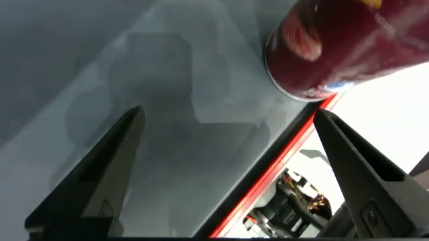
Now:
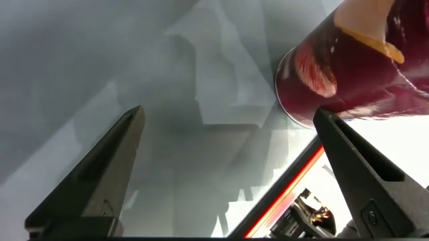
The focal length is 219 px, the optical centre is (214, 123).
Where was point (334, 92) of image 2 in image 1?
[319, 52]
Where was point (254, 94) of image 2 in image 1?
[243, 67]
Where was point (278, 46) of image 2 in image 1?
[267, 18]
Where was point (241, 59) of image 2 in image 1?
[230, 32]
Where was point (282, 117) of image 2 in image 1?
[273, 92]
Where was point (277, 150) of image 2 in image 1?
[266, 123]
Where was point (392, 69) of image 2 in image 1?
[374, 16]
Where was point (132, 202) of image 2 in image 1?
hidden
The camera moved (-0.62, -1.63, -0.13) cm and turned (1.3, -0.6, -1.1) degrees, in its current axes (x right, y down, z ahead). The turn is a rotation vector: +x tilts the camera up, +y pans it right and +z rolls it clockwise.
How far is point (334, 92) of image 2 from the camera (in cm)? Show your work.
In image 1: (319, 52)
Lens distortion: small
Without the rotation = (319, 52) rotated by (-1.3, 0.6, 1.1) degrees = (322, 59)
Disparity in y = 59 - 92 = -33 px
Pixels from centre = 59 - 123 = -64 px
Depth = (focal length · move down - pixels from centre · move ahead) / disparity = (219 · (-1.63) - (-64) · (-0.13)) / (-33) = (-356.97 - 8.32) / (-33) = -365.29 / (-33) = 11.1 cm
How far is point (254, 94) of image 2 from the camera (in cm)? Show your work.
In image 1: (243, 67)
Lens distortion: small
Without the rotation = (243, 67) rotated by (-1.3, 0.6, 1.1) degrees = (246, 73)
Disparity in y = 73 - 94 = -21 px
Pixels from centre = 73 - 123 = -50 px
Depth = (focal length · move down - pixels from centre · move ahead) / disparity = (219 · (-1.63) - (-50) · (-0.13)) / (-21) = (-356.97 - 6.5) / (-21) = -363.47 / (-21) = 17.3 cm
